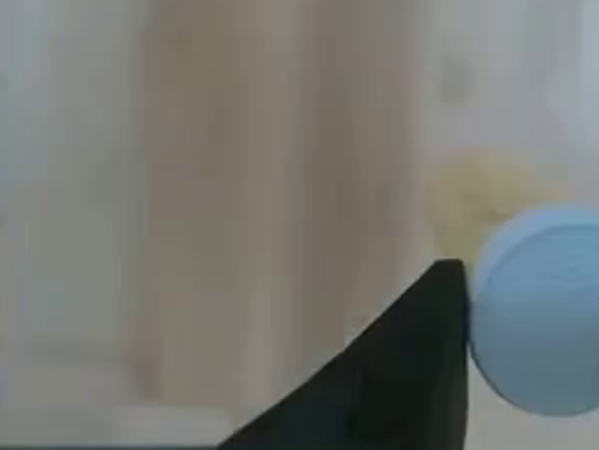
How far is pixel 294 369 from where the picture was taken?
0.24 metres

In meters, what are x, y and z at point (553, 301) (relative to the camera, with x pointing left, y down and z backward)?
(-0.031, 0.009, -0.089)

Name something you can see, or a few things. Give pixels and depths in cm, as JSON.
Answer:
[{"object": "small white-capped medicine bottle", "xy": [567, 308], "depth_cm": 8.9}]

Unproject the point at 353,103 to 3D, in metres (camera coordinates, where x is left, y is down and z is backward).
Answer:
(-0.016, -0.036, -0.225)

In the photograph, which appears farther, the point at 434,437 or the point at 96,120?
the point at 96,120

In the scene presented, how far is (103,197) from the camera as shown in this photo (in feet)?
0.79

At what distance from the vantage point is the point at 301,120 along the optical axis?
0.748 ft

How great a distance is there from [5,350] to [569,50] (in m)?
0.19

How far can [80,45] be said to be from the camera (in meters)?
0.23

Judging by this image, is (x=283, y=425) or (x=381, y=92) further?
(x=381, y=92)

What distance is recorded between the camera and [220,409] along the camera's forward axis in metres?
0.25

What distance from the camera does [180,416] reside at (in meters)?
0.25

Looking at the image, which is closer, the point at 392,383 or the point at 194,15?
the point at 392,383

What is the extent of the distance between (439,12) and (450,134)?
0.04m

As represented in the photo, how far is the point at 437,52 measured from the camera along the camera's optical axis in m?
0.22

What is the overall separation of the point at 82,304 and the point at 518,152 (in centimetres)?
13.8

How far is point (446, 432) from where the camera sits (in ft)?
0.29
